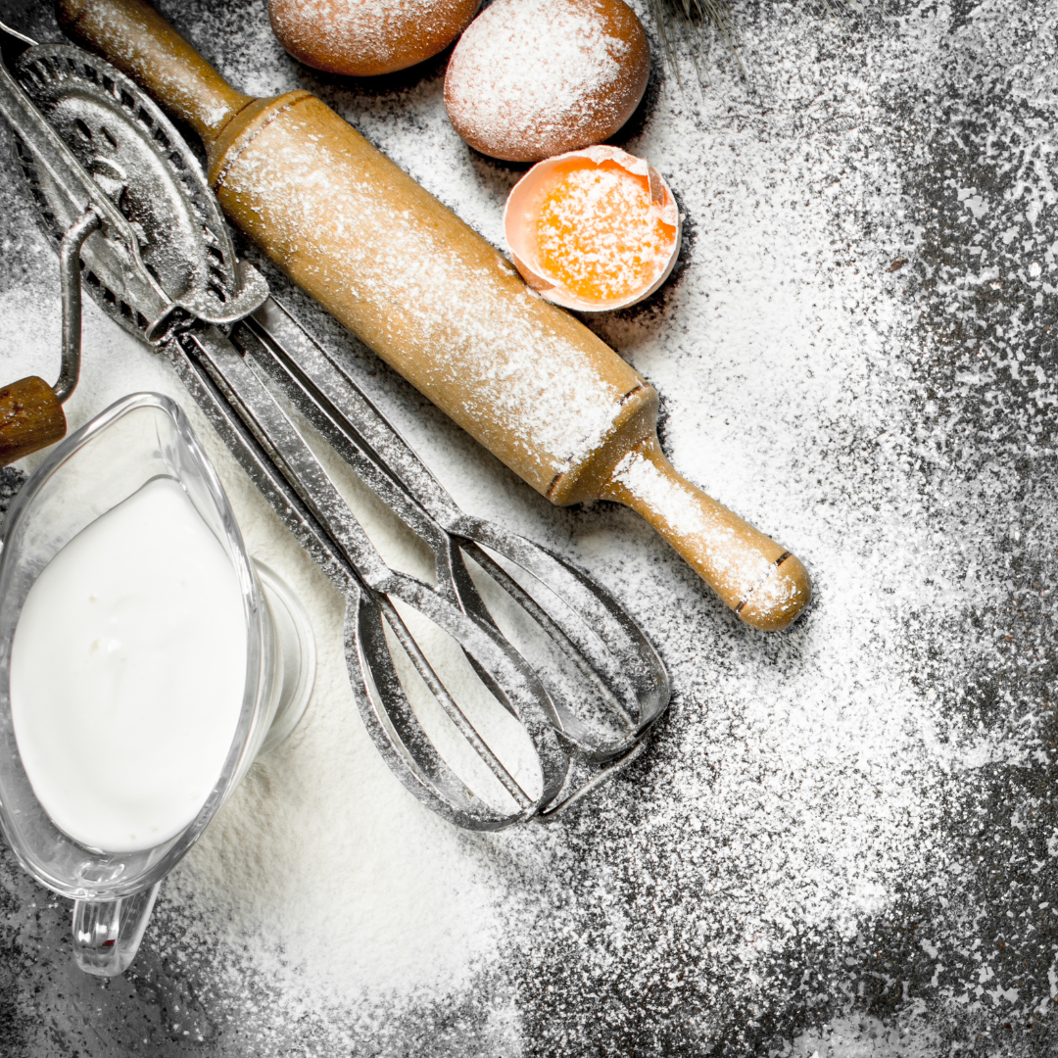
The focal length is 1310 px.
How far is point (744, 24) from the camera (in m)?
0.36
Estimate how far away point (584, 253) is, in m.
0.35
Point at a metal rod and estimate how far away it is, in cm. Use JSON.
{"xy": [73, 302], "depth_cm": 34.7}
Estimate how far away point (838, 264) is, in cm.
36.3
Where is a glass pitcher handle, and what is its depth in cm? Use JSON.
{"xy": [110, 933], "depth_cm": 33.1}
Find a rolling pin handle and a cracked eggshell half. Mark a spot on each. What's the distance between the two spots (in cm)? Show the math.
Rolling pin handle: at (712, 540), depth ≈ 34.1 cm
Cracked eggshell half: at (536, 200), depth ≈ 35.5 cm
Difference in the image plane ≈ 10.3 cm
Depth difference = 35.5 - 34.1 = 1.4 cm
Straight-line distance = sqrt(difference in the image plane^2 + depth difference^2) = sqrt(10.3^2 + 1.4^2) = 10.4 cm
